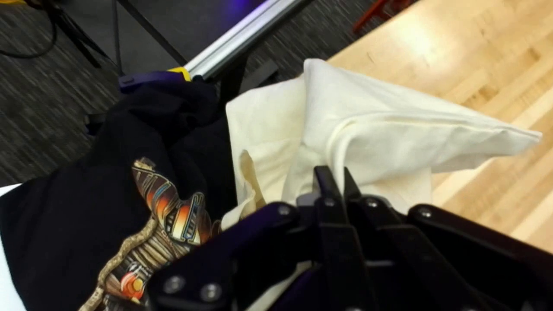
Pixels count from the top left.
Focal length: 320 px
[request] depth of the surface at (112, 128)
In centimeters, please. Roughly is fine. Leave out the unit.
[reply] 33
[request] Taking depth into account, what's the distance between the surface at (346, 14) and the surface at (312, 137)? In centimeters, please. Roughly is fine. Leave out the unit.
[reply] 149
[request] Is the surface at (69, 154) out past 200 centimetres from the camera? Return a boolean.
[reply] false
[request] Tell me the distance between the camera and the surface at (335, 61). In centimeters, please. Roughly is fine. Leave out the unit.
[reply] 50
